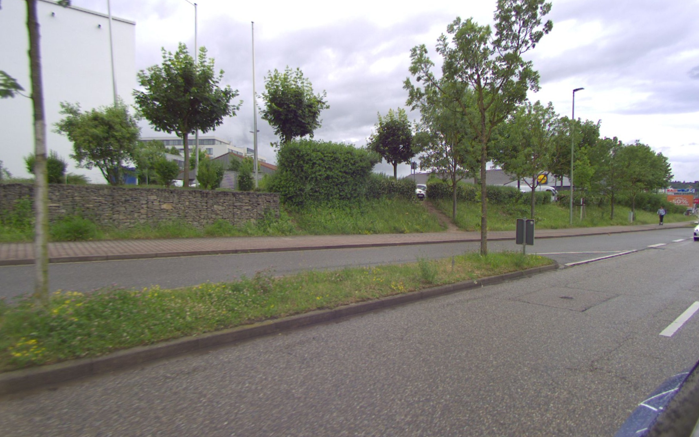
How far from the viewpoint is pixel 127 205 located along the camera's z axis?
1218cm

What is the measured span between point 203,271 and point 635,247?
58.8 ft

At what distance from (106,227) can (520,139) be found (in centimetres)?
2737

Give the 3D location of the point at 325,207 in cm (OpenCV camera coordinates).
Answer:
(-112, -48, 1782)

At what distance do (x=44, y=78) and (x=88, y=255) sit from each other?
17.0ft

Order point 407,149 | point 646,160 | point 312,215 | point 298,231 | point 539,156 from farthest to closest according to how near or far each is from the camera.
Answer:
point 646,160 → point 539,156 → point 407,149 → point 312,215 → point 298,231

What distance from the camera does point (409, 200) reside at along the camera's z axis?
23.2m

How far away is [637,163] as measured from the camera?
3863 cm

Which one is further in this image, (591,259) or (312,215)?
(312,215)

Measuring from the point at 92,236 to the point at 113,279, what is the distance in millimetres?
5320

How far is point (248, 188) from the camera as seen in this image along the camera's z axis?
16.8 m

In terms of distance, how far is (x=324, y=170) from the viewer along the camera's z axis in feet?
57.1

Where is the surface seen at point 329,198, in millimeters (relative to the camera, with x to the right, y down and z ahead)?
(-933, -908, 18136)

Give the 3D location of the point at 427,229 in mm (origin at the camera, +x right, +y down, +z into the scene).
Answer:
(3980, 527, 19981)

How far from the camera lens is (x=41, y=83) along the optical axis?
4.01 meters

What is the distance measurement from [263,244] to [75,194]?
5.71m

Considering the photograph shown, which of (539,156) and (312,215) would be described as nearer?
(312,215)

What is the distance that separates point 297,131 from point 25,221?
1084cm

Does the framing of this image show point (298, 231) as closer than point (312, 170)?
Yes

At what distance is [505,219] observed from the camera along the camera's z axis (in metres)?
27.7

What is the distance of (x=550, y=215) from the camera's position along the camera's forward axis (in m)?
33.5

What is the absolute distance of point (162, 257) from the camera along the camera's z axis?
8.86 meters

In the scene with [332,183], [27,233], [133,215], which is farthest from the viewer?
[332,183]
